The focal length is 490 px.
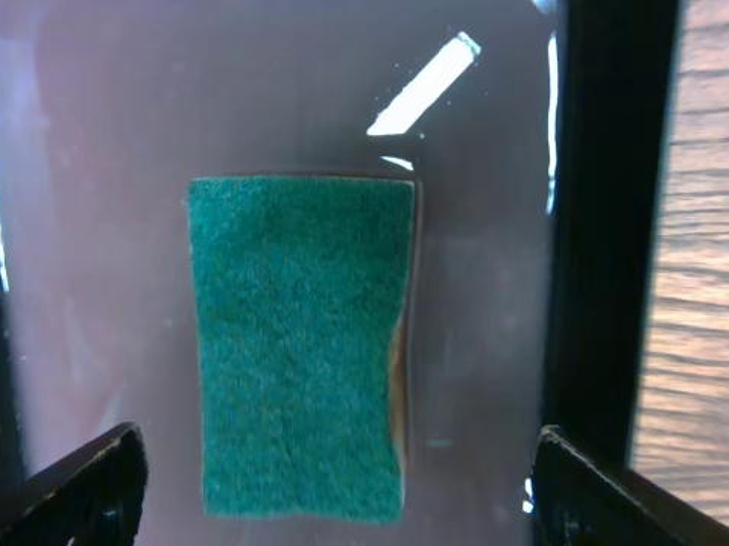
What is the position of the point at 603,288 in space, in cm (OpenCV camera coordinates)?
(6.2, 0.4, 13.1)

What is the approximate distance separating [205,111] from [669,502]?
0.449ft

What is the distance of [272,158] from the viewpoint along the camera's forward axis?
0.142 metres

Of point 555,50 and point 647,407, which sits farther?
point 647,407

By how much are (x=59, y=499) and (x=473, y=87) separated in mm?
131

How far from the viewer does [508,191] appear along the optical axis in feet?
0.471

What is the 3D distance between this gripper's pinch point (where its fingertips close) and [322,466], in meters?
0.035

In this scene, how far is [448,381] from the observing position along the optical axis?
155mm

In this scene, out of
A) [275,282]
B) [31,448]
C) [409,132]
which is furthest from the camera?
[31,448]

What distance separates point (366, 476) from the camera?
12.7 cm

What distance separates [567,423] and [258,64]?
0.137m

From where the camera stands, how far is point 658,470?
162 millimetres

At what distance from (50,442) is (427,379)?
0.129 m

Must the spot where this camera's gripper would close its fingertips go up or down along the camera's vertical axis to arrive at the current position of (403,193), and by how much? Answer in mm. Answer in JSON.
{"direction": "up", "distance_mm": 53}

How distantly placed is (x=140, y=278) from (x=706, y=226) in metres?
0.170

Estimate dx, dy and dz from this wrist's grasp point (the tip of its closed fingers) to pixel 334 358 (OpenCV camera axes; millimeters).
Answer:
(-2, -13, 26)

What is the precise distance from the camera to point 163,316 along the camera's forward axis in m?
0.152

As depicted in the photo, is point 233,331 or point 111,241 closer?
point 233,331

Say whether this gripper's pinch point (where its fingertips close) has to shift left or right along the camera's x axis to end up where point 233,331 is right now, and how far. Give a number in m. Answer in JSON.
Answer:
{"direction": "left", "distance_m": 0.027}

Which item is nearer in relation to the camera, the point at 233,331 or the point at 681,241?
the point at 233,331

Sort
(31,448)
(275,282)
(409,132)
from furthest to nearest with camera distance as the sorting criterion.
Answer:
(31,448) > (409,132) > (275,282)

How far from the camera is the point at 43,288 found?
0.495 ft

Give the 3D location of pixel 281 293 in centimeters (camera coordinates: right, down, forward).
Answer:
(-2.0, 0.5, 11.9)

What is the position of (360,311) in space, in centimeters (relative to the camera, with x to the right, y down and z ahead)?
(-0.1, 0.9, 11.9)

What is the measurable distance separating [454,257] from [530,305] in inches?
1.07

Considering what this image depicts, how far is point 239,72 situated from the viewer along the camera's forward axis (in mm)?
138

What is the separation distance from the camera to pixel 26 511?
5.9 cm
